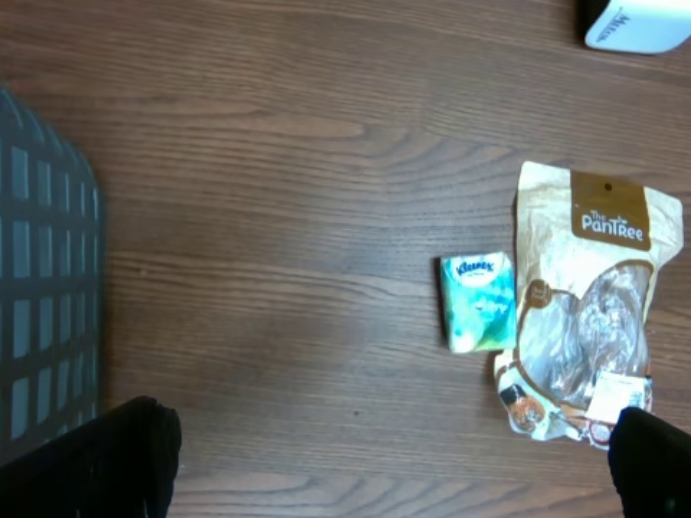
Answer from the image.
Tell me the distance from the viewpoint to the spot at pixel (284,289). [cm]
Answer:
Maybe 37.8 cm.
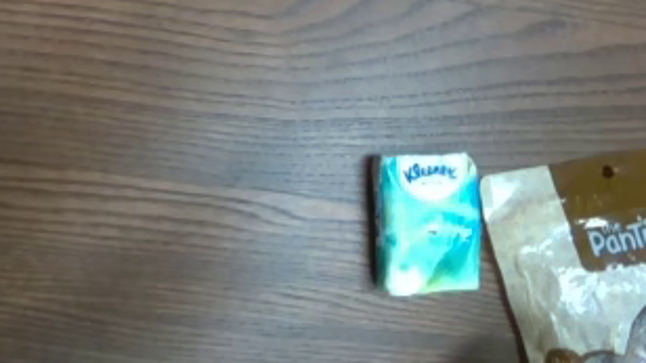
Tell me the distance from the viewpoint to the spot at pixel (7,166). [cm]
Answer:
Maybe 35.4 cm.
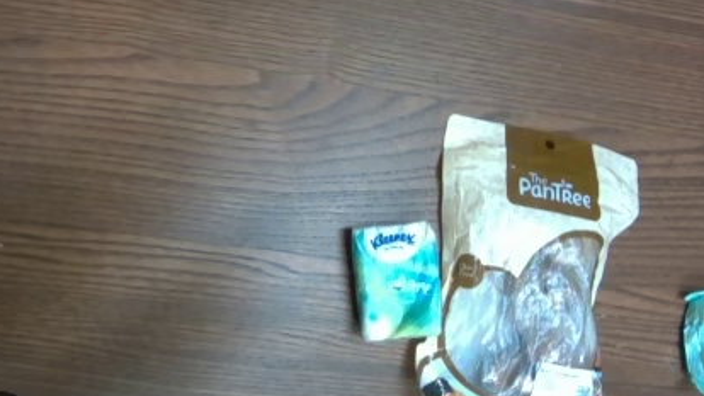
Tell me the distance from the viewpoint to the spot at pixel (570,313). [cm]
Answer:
Maybe 39.1 cm.
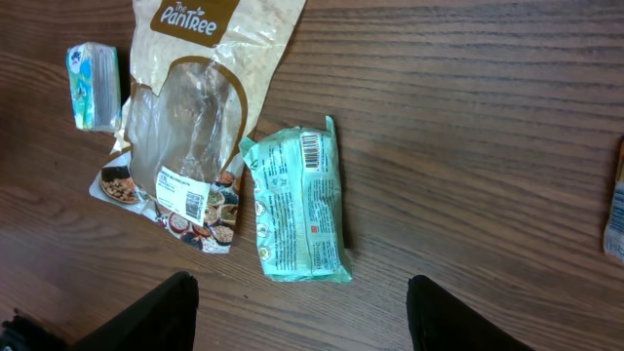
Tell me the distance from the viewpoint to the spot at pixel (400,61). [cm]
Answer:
Maybe 21.9 cm.
